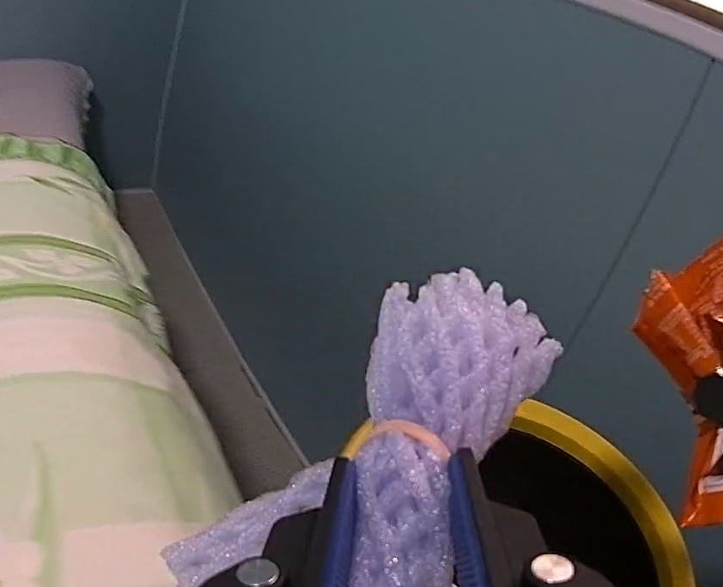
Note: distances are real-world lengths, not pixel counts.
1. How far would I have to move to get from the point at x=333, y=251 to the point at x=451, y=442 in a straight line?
roughly 27.3 inches
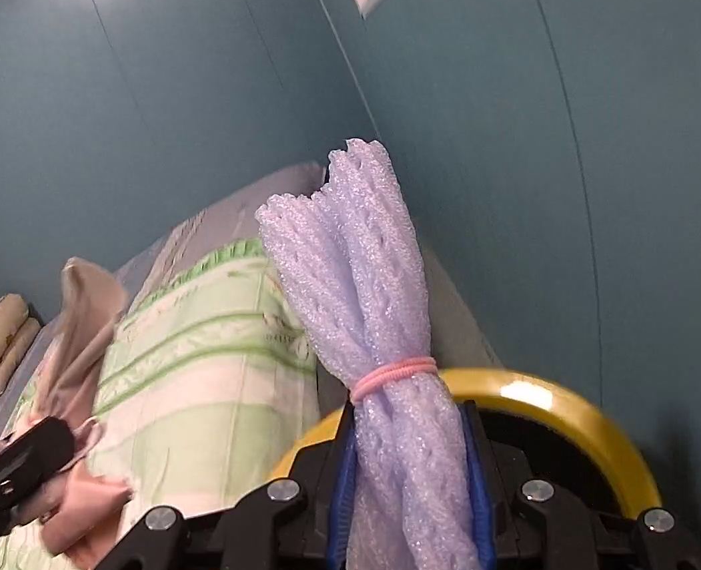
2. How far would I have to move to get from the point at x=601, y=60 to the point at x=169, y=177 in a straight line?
roughly 69.9 inches
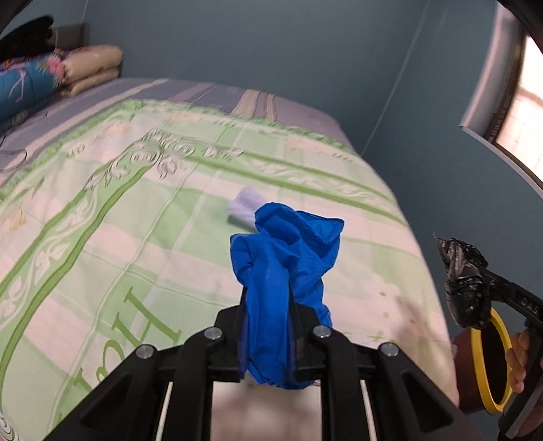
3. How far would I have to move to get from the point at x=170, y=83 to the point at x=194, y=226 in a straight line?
roughly 54.6 inches
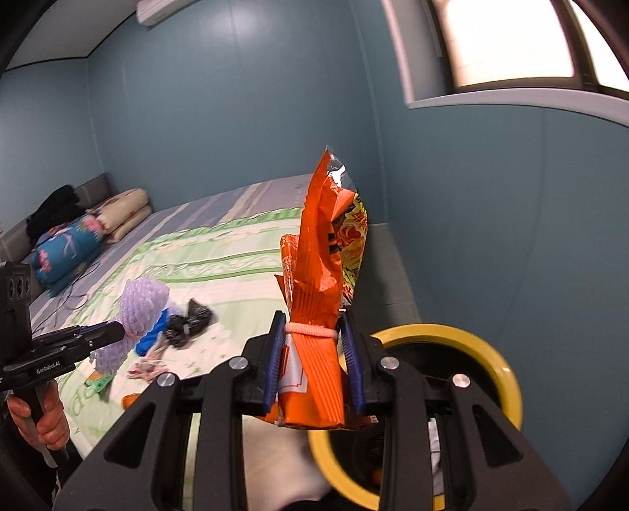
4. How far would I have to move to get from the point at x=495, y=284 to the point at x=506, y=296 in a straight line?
roughly 1.5 inches
